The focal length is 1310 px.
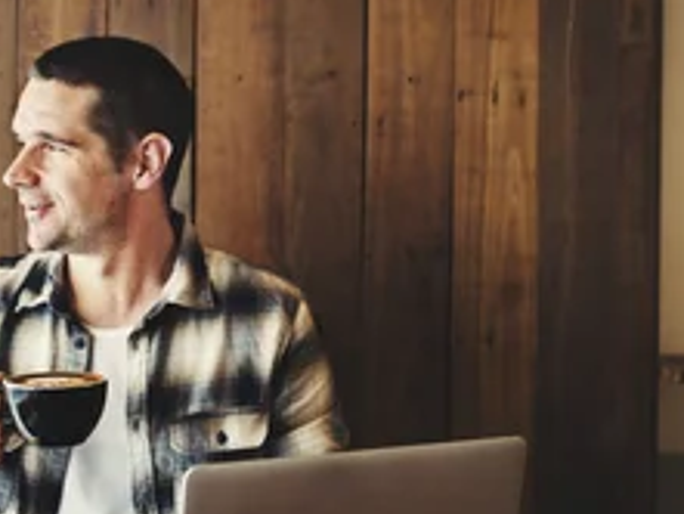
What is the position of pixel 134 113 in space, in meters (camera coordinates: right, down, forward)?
(-0.33, -0.23, 2.07)

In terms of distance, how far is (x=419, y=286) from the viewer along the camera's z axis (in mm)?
2344

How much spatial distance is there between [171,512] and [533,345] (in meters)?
0.76

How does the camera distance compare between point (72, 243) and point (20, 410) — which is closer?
point (20, 410)

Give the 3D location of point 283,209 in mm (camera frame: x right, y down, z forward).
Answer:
(-104, -85, 2322)

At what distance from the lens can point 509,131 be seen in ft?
7.68

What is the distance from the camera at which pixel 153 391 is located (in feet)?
6.52

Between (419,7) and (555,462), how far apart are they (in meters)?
0.85

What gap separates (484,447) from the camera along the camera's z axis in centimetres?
121

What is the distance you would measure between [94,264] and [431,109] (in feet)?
2.20

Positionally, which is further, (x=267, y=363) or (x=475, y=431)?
(x=475, y=431)

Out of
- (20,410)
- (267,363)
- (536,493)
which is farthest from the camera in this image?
(536,493)

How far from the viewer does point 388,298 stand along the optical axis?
2.35 meters

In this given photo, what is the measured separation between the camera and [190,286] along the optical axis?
2.01 metres

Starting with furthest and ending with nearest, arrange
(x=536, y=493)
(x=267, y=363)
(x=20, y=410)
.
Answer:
(x=536, y=493), (x=267, y=363), (x=20, y=410)

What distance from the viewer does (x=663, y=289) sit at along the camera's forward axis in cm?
264

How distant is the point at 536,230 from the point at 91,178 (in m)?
0.81

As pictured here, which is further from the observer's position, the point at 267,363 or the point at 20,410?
the point at 267,363

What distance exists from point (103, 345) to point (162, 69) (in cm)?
45

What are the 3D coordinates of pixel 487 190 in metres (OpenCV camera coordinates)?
(0.26, -0.12, 2.34)

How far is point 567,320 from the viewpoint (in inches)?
92.9

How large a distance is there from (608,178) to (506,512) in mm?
1221

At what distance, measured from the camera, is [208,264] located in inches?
81.0
